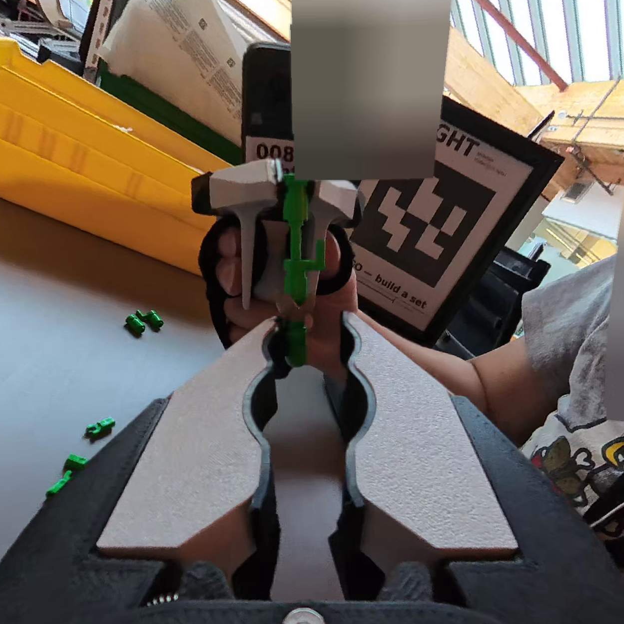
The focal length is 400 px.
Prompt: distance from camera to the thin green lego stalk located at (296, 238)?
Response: About 12.7cm from the camera.

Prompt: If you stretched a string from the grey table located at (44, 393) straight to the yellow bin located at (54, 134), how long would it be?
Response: It's about 24.9cm.

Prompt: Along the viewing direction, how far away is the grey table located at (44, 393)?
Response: Looks like 20.7cm.

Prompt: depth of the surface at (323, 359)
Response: 27.0cm.

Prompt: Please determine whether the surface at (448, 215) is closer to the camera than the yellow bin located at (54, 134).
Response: no

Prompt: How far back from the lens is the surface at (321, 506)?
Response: The surface at (321, 506) sits about 24.1cm away.

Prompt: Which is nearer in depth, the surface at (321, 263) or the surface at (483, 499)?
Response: Looks like the surface at (483, 499).

